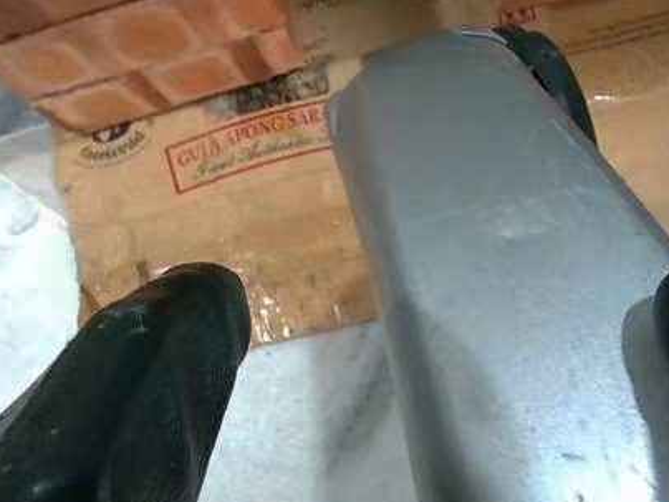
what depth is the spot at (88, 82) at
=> 51.4 cm
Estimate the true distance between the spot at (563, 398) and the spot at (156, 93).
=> 50.3 cm
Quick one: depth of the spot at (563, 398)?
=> 9.6 cm
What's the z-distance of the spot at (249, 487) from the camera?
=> 49.3 cm
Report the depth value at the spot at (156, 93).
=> 54.5 cm
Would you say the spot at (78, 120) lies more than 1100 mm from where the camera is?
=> No
